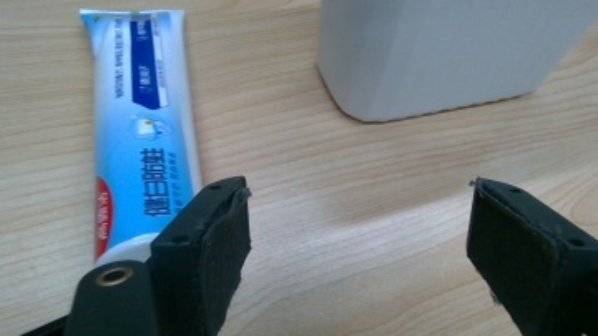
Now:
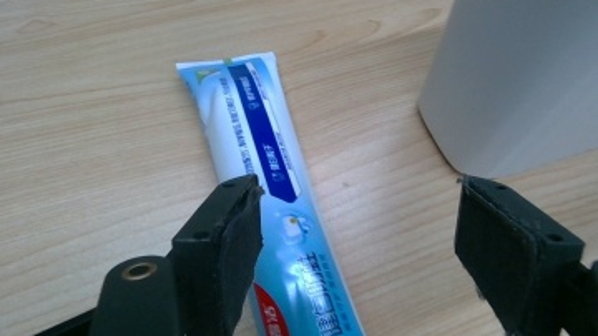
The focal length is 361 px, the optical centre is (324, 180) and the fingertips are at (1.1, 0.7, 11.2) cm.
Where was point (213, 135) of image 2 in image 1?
[98, 64]
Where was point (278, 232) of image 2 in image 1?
[128, 129]
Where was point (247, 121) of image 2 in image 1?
[131, 49]
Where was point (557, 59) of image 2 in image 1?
out of view
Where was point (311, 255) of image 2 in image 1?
[158, 150]
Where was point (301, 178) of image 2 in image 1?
[173, 96]
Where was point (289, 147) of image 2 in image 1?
[171, 74]
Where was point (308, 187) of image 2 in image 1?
[180, 104]
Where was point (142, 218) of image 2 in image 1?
[11, 137]
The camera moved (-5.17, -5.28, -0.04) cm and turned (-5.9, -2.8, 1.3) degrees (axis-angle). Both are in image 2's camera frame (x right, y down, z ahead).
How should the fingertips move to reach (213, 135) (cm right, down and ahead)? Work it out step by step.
Match in image 1: (98, 64)
Lens distortion: small
Without the rotation = (98, 64) rotated by (5.9, 2.8, -1.3) degrees = (111, 31)
Disparity in y = 31 − 135 = -104 px
Pixels from centre = 31 − 180 = -149 px
Depth = (focal length × move down − pixels from centre × move ahead) ÷ disparity = (361 × (-5.28) − (-149) × (-0.04)) ÷ (-104) = (-1906.08 − 5.96) ÷ (-104) = -1912.04 ÷ (-104) = 18.4 cm
Right of the camera = (x − centre x) × depth ÷ focal length = (213 − 324) × 18.4 ÷ 361 = -5.7 cm
Down from the camera = (y − centre y) × depth ÷ focal length = (135 − 180) × 18.4 ÷ 361 = -2.3 cm
From the fingertips = (right, down, depth) − fingertips = (-5.7, -2.3, 18.4) − (1.1, 0.7, 11.2) = (-6.8, -3.0, 7.2) cm
Between the fingers? no
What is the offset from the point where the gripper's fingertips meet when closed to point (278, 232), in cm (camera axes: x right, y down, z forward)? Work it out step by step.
Match in image 1: (128, 129)
Lens distortion: small
Without the rotation = (128, 129) rotated by (5.9, 2.8, -1.3) degrees = (145, 96)
Disparity in y = 96 − 232 = -136 px
Pixels from centre = 96 − 180 = -84 px
Depth = (focal length × move down − pixels from centre × move ahead) ÷ disparity = (361 × (-5.28) − (-84) × (-0.04)) ÷ (-136) = (-1906.08 − 3.36) ÷ (-136) = -1909.44 ÷ (-136) = 14.0 cm
Right of the camera = (x − centre x) × depth ÷ focal length = (278 − 324) × 14.0 ÷ 361 = -1.8 cm
Down from the camera = (y − centre y) × depth ÷ focal length = (232 − 180) × 14.0 ÷ 361 = 2.0 cm
From the fingertips = (right, down, depth) − fingertips = (-1.8, 2.0, 14.0) − (1.1, 0.7, 11.2) = (-2.9, 1.3, 2.8) cm
Between the fingers? no
